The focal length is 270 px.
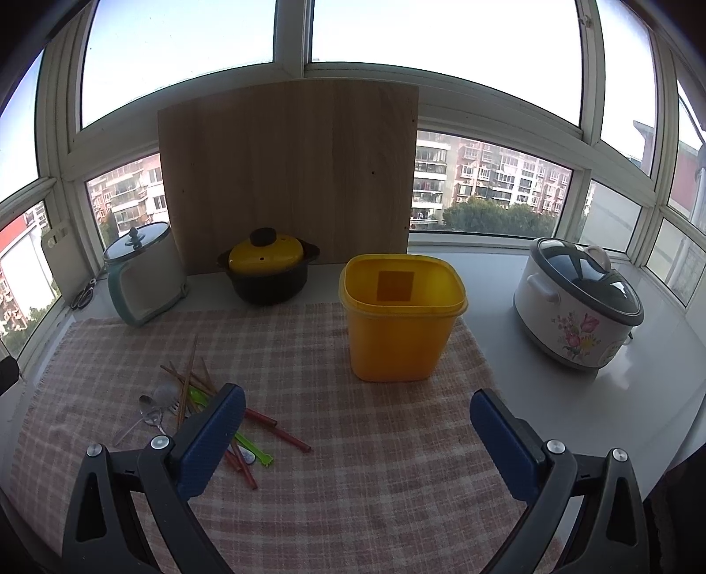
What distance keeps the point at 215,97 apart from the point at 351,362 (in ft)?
1.842

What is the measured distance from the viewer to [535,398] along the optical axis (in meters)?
0.334

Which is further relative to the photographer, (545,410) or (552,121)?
(552,121)

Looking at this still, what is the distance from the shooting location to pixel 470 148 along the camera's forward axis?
578 mm

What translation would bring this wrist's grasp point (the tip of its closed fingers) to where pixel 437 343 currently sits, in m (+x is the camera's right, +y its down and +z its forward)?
(0.096, 0.006, 0.183)

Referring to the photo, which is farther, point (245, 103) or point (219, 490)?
point (245, 103)

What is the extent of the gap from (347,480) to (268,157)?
55.5 centimetres

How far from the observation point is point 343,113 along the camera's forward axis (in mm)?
430

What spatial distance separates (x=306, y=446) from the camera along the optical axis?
0.283 meters

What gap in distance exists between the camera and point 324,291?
1.746 feet

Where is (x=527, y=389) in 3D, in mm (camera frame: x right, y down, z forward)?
(269, 128, 348)

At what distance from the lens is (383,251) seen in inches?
24.35

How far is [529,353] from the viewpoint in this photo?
16.01 inches

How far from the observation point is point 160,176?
1.672ft

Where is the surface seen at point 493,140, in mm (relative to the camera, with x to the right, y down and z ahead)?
(356, -431, 539)

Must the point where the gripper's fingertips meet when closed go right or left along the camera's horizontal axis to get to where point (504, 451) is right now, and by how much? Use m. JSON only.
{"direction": "right", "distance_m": 0.050}

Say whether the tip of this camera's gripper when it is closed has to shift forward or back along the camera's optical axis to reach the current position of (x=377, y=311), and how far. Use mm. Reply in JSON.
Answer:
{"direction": "forward", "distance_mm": 142}

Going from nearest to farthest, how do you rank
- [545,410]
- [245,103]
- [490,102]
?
1. [545,410]
2. [245,103]
3. [490,102]

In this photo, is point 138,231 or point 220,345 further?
point 138,231

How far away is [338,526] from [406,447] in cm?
12.5

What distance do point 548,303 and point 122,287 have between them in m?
0.725

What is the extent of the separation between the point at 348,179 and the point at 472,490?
0.565 m

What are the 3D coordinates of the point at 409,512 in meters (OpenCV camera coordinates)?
(0.057, 0.219, 0.225)

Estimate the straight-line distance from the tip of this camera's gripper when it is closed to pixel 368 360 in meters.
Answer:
0.206

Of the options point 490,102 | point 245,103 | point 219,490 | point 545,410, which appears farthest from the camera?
point 490,102

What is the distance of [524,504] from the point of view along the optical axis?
20.9 cm

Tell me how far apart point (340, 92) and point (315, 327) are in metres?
0.450
